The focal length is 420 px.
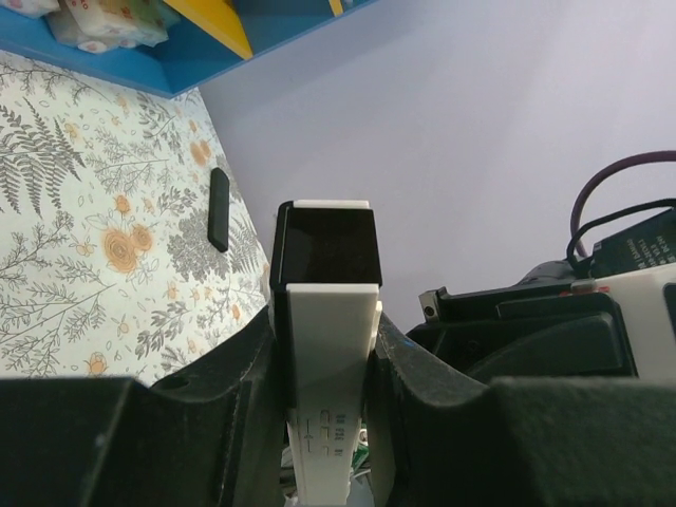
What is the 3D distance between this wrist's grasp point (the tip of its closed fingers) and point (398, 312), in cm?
67.7

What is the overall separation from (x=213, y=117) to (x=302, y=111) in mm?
172

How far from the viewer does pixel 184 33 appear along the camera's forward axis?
566 mm

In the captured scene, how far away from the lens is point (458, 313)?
0.756ft

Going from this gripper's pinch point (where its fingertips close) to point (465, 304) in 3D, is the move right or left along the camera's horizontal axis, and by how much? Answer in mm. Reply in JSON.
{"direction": "right", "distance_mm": 76}

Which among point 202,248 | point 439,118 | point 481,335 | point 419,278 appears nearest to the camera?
point 481,335

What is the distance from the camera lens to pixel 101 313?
0.349 m

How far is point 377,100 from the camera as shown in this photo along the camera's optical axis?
28.91 inches

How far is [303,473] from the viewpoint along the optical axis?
148 mm

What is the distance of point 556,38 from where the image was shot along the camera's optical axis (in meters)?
0.672

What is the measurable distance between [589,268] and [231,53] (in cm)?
51.6

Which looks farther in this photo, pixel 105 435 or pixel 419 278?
pixel 419 278

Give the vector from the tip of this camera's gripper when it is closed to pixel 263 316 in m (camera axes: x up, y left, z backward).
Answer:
(0.001, 0.018, 0.030)

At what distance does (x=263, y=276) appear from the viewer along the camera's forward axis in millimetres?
726

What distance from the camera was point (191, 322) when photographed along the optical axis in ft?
1.543

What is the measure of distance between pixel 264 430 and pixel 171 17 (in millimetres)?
591

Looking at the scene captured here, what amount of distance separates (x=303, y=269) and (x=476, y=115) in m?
0.724

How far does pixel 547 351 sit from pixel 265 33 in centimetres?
54.7

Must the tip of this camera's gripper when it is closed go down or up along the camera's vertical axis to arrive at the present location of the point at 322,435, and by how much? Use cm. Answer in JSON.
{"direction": "down", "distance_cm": 3.6}

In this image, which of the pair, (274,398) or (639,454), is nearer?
(639,454)

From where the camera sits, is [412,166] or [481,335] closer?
[481,335]

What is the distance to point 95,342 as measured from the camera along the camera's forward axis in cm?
33.3

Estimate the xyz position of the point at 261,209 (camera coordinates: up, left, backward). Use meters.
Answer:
(0.092, 0.132, -0.805)

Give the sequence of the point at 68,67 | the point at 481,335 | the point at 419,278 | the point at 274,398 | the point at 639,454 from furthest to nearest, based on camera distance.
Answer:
the point at 419,278 → the point at 68,67 → the point at 481,335 → the point at 274,398 → the point at 639,454

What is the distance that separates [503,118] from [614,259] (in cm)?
54.9

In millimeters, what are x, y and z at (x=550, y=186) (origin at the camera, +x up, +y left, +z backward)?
(124, -386, -718)

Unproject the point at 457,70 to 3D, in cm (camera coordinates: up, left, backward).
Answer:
(32.0, -21.9, -70.4)
